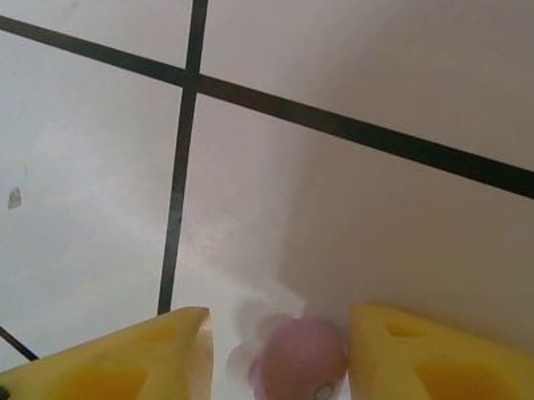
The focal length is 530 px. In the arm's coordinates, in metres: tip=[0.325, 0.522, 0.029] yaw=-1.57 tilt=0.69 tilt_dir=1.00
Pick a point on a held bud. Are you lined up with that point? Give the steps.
Held bud: pixel (299, 372)
Going straight down, the gripper lands at: (290, 324)
Offset right in the image ≈ 0.005 m
Offset up in the image ≈ -0.005 m
Image right, in the arm's axes = (cos(yaw), sin(yaw)) = (cos(-1.57), sin(-1.57)) = (0.001, -1.000)
Image up, in the arm's axes = (-sin(yaw), cos(yaw)) = (1.000, 0.001)
Move = offset right × image right + offset up × image up = 0.005 × (0.001, -1.000) + (-0.005) × (1.000, 0.001) = (-0.005, -0.005) m
Target = tip + move = (0.325, 0.522) + (-0.005, -0.005) = (0.320, 0.517) m
Length of the move = √((-0.005)² + (-0.005)²) = 0.007 m
Lined up (within 0.02 m)? 0.007 < 0.02, so yes
